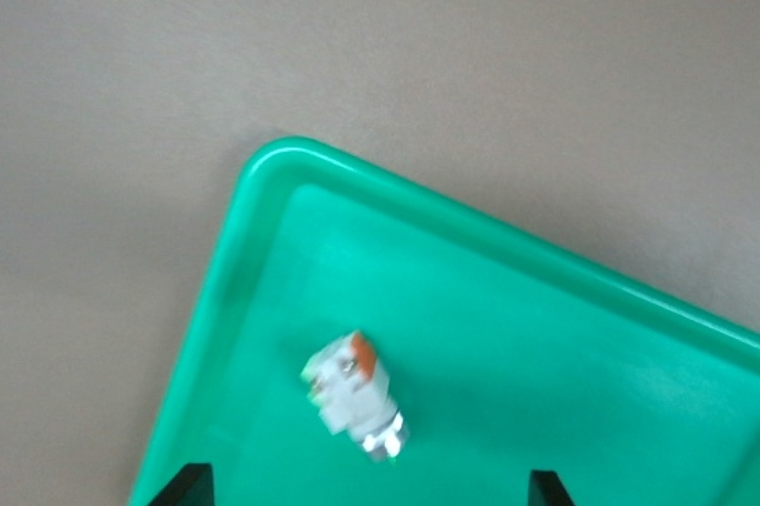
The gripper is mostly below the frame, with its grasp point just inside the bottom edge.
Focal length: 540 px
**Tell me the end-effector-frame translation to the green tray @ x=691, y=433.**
Right 17.2 cm; down 2.6 cm; forward 13.5 cm

